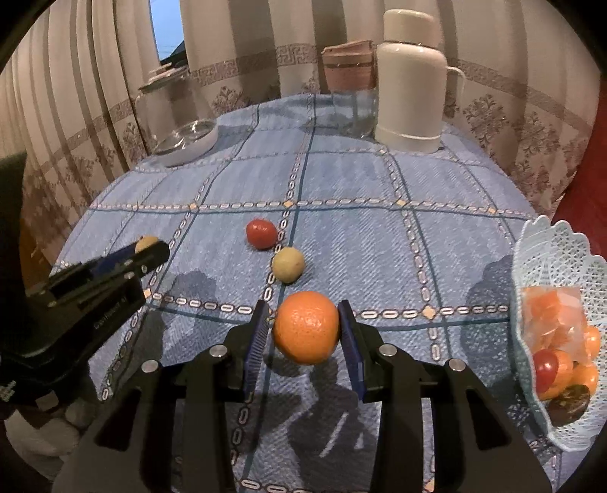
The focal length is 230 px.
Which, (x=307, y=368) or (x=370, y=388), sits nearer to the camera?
(x=370, y=388)

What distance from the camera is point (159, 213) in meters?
0.281

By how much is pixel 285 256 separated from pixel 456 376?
0.144 m

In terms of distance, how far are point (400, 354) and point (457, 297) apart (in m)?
0.123

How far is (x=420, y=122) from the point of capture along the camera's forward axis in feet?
0.951

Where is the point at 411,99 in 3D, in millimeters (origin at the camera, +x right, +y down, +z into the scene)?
(165, -223, 267)

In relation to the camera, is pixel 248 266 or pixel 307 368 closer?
pixel 307 368

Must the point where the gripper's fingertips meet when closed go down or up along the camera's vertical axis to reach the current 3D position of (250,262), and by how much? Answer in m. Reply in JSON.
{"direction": "up", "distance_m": 0.024}

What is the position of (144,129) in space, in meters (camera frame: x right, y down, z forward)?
(-0.461, -0.351, 0.510)

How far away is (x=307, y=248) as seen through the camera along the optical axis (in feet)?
0.690

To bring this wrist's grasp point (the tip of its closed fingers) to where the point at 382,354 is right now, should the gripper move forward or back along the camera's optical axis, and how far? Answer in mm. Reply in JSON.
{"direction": "back", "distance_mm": 57}

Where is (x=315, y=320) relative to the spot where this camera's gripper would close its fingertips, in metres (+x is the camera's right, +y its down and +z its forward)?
(0.005, -0.005, -0.031)

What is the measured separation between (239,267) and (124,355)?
14.1 cm

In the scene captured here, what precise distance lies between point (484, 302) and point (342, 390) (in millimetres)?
136

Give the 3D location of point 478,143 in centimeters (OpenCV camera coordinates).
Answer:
(46.2, -27.1, 42.8)

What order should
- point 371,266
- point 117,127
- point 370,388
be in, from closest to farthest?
point 370,388
point 371,266
point 117,127

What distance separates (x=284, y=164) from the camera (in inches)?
12.34

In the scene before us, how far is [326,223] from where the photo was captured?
0.751 feet

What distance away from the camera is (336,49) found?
0.841 ft

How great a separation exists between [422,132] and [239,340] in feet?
1.237

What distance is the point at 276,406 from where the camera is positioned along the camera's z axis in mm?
123

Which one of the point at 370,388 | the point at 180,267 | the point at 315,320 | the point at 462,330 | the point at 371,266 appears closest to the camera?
the point at 370,388

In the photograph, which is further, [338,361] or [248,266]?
[248,266]

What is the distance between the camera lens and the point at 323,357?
99 mm

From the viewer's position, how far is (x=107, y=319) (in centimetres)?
7.8

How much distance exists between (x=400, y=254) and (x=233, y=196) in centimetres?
20.5

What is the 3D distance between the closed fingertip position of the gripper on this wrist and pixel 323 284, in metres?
0.057
